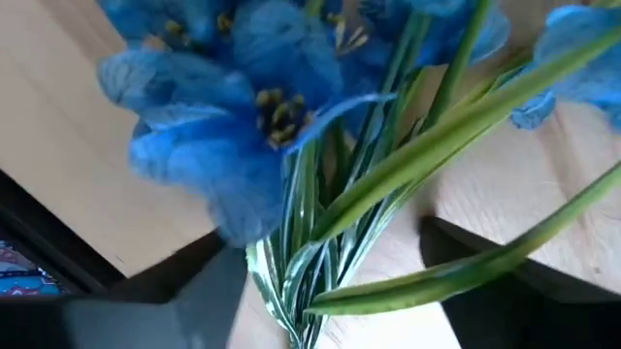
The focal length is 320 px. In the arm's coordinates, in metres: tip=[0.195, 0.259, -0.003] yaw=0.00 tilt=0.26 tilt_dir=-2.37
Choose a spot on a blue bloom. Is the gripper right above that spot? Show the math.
Blue bloom: at (578, 23)
Where the gripper would land: (339, 227)
Error right in the picture ≈ 0.055 m
Error up in the picture ≈ 0.065 m
Picture right, in the arm's axes = (cos(yaw), sin(yaw)) = (cos(0.00), sin(0.00)) = (1.000, 0.000)
Picture up, in the arm's axes = (-sin(yaw), cos(yaw)) = (0.000, 1.000)
Move = error right × picture right + error up × picture up = 0.055 × (1.000, 0.000) + 0.065 × (0.000, 1.000) = (0.055, 0.065) m
New position = tip + move = (0.195, 0.259) + (0.055, 0.065) = (0.250, 0.324) m
Distance to move = √(0.055² + 0.065²) = 0.085 m
Lined up (within 0.02 m)? 0.085 ≥ 0.02, so no
